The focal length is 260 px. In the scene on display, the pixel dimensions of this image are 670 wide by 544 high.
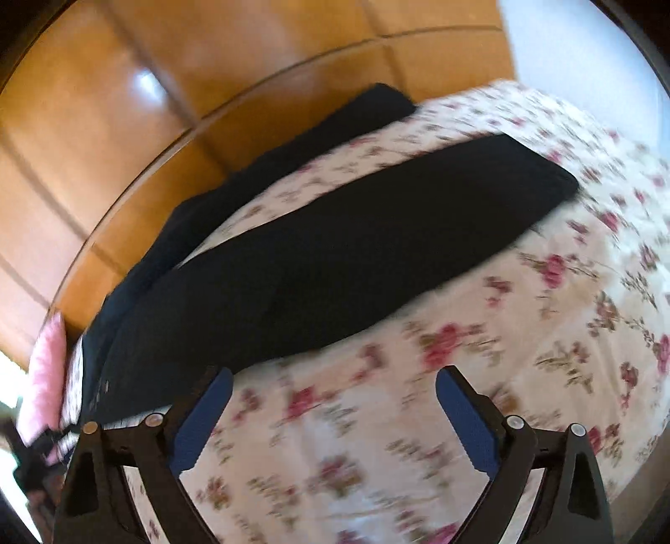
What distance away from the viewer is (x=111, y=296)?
325 mm

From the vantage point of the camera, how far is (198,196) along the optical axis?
16.17 inches

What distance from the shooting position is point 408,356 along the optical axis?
0.146m

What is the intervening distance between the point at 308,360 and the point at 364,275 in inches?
2.82

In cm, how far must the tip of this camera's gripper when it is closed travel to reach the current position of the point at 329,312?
5.4

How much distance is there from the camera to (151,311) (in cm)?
28.3

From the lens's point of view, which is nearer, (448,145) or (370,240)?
(370,240)

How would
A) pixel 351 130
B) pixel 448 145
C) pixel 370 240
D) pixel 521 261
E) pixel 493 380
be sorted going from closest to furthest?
pixel 493 380 < pixel 521 261 < pixel 370 240 < pixel 448 145 < pixel 351 130

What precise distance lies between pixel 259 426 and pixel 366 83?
0.537 metres

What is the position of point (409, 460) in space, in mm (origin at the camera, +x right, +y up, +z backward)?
(40, -88, -109)

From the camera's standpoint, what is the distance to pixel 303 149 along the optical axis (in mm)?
352

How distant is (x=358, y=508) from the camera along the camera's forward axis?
0.100 metres

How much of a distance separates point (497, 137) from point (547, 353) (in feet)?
0.833

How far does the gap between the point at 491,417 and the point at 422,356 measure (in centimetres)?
7.6

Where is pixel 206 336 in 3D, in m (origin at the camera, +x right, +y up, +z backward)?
(-0.115, -0.041, -0.213)

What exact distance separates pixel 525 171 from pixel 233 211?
37.9 centimetres

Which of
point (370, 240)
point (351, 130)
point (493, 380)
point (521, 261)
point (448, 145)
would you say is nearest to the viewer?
point (493, 380)

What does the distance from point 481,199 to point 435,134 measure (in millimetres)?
170

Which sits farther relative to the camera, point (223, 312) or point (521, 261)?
point (223, 312)

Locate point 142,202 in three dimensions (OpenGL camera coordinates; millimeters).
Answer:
(-393, 182, -402)

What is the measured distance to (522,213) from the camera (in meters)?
0.158

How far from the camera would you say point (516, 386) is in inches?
4.16

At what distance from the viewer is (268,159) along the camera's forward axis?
351 millimetres

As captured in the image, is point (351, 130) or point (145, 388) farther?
point (351, 130)

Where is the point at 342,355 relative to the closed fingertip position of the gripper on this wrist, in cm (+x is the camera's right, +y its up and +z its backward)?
(0.5, -0.5, -3.4)

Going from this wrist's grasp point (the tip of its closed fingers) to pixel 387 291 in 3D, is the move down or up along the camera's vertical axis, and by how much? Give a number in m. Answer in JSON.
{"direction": "up", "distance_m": 0.036}

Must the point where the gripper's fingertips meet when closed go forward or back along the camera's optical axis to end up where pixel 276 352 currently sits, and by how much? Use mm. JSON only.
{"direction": "forward", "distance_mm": 46}
